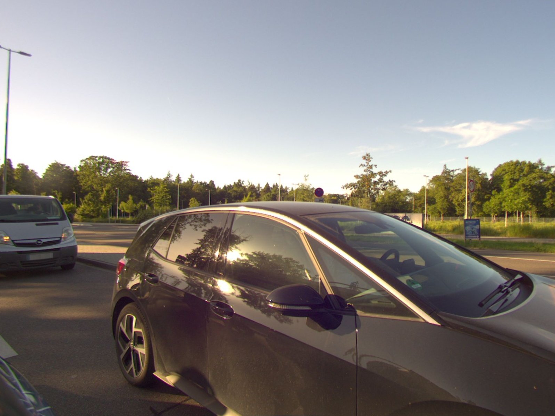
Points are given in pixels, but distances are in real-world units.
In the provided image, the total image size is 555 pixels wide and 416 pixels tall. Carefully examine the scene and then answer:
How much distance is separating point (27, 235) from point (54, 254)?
71 cm

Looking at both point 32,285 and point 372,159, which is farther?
point 372,159

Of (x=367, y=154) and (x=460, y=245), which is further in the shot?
(x=367, y=154)

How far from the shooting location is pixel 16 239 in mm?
8142

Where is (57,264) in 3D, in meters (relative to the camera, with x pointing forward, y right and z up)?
(8.60, -5.28, -1.33)

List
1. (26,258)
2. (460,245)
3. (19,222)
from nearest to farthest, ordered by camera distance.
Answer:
(460,245) < (26,258) < (19,222)

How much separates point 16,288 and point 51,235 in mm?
1820

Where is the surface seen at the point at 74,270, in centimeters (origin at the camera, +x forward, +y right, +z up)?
(916, -519, -158)

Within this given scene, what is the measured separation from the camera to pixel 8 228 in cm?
828

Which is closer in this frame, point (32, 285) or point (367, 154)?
point (32, 285)

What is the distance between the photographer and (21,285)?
7322 millimetres

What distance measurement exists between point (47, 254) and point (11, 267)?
0.71 metres

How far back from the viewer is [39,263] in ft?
27.4

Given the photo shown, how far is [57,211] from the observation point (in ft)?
31.4

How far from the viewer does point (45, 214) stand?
401 inches

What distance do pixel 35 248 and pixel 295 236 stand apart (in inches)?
306

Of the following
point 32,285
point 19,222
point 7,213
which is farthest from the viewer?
point 7,213

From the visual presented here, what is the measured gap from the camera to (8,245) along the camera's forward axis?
8.01 metres

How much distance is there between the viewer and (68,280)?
25.7 feet

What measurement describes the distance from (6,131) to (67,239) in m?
20.4

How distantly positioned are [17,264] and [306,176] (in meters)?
49.4

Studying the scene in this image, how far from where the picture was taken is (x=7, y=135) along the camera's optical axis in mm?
23837

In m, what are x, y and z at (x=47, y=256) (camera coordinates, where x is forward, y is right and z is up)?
(8.44, -5.41, -1.12)
